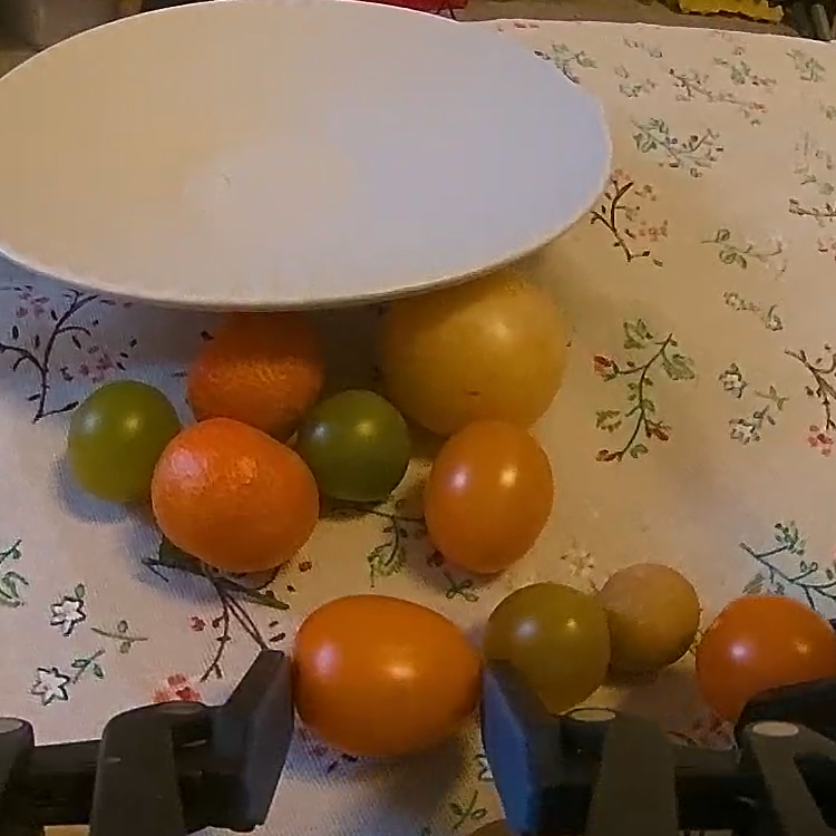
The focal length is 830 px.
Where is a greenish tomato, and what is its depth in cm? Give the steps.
Pixel: (122, 428)
Endpoints: (92, 494), (144, 383)
Size in the image = √((144 − 92)² + (494 − 383)²) = 123 px
Physical size ≈ 2.9 cm
Distance = focal length × physical size / size in the image = 830 × 2.9 / 123 = 19.6 cm
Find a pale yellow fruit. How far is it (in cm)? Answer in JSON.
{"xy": [654, 609], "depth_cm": 17.7}
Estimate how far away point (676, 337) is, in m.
0.248
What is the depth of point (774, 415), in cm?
23.5
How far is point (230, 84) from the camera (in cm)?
29.0
